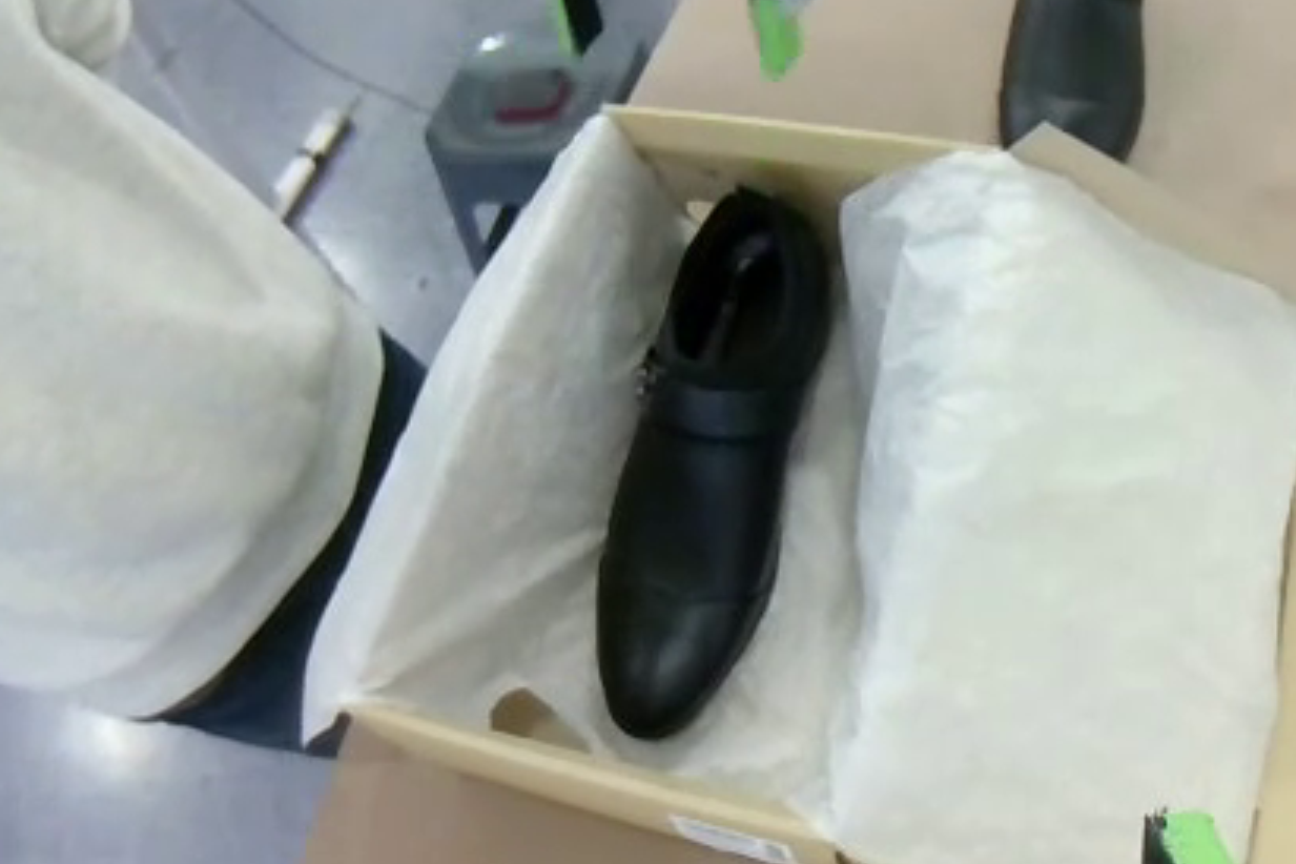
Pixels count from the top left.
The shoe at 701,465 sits 52 cm from the camera.
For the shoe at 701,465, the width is 7 cm.
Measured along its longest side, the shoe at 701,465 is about 27 cm.
